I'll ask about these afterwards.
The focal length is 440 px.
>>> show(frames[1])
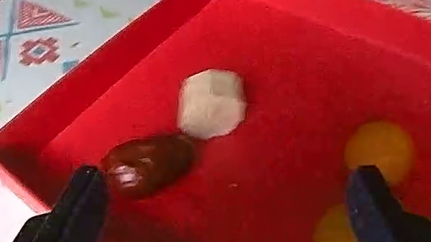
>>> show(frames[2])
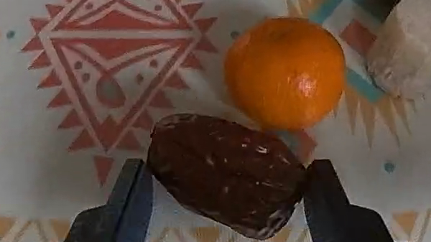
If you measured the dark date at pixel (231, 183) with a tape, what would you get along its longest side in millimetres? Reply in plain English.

It's 43 mm long.

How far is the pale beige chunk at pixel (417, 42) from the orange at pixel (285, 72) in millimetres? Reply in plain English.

I get 45 mm.

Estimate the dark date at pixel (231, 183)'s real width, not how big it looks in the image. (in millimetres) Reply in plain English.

It's about 26 mm across.

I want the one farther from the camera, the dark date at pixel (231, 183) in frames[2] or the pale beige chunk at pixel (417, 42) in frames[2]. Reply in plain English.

The pale beige chunk is further away.

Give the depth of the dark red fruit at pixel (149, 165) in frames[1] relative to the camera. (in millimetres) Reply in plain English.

Somewhere near 202 mm.

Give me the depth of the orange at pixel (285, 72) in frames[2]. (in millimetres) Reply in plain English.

122 mm from the camera.

